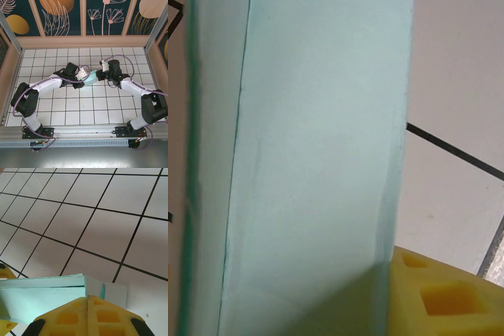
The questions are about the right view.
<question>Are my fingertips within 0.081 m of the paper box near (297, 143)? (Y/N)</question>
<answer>Y.</answer>
